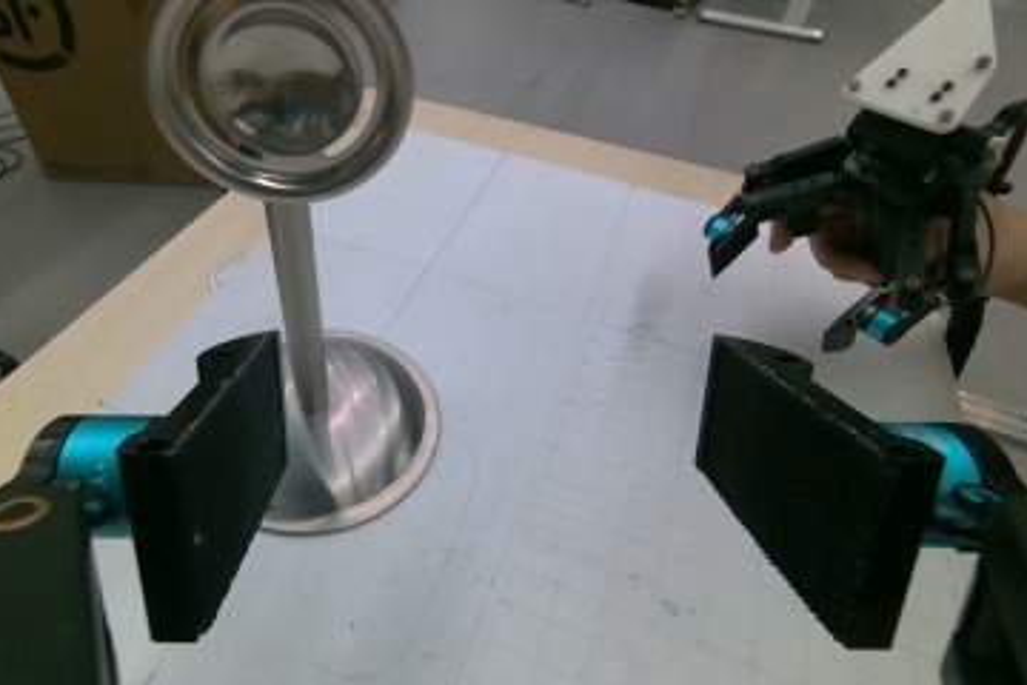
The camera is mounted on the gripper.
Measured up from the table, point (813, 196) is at 11.7 cm.
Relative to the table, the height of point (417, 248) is 0.0 cm.
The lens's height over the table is 30.4 cm.
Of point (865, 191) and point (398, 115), point (865, 191) is lower.
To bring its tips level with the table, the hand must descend 21.8 cm.
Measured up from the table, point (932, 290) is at 11.1 cm.
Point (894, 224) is 12.2 cm above the table.
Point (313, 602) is 0.0 cm above the table.
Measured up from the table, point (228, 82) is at 22.7 cm.
